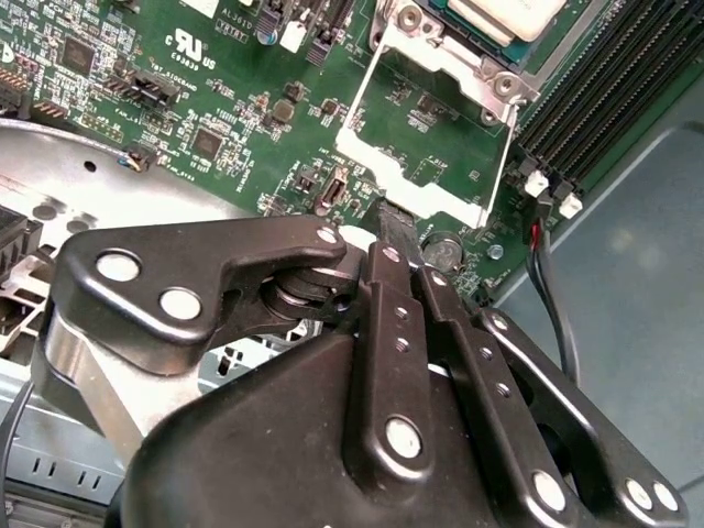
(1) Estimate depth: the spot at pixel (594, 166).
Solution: 0.190 m.
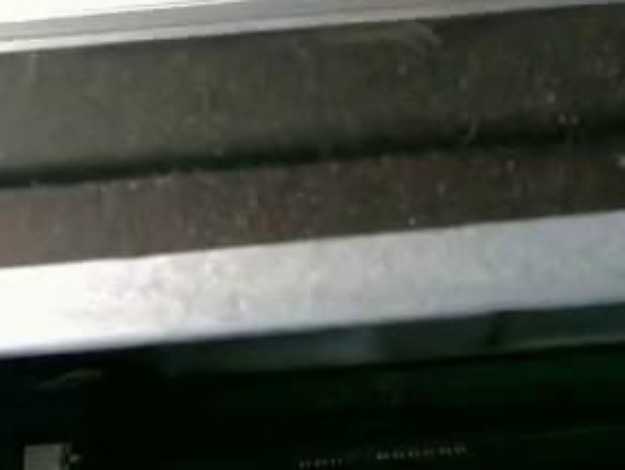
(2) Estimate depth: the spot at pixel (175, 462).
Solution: 0.197 m.
